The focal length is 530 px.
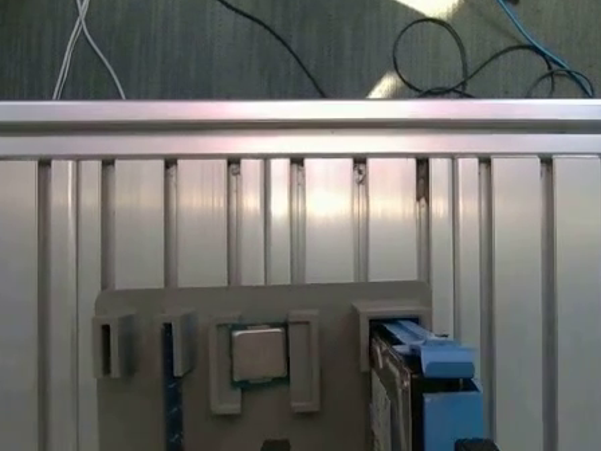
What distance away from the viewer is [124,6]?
1.25 metres

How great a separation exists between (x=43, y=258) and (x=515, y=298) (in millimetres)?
302

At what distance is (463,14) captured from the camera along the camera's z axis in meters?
1.20

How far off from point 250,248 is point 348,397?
0.11m

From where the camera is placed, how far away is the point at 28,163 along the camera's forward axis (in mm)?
352

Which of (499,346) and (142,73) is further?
(142,73)

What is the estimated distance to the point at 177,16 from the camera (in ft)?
4.05

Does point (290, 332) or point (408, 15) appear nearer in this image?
point (290, 332)

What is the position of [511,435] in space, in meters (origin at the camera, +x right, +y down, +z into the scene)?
(0.134, 0.133, 0.321)

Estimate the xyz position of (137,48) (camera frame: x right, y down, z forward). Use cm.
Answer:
(-36.1, -39.2, 123.5)

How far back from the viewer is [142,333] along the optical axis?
1.077ft

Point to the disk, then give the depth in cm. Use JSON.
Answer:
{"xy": [440, 397], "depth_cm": 17.1}

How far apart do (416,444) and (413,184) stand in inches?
7.67

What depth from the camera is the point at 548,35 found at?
1184 mm

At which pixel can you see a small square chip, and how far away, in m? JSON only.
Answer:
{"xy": [259, 355], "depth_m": 0.316}

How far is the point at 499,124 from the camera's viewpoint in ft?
1.11

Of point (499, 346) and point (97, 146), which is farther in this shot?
point (97, 146)

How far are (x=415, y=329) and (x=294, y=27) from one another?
1088 millimetres

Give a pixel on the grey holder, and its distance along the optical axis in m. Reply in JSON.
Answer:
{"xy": [332, 317], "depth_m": 0.323}

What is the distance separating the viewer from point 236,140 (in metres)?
0.35
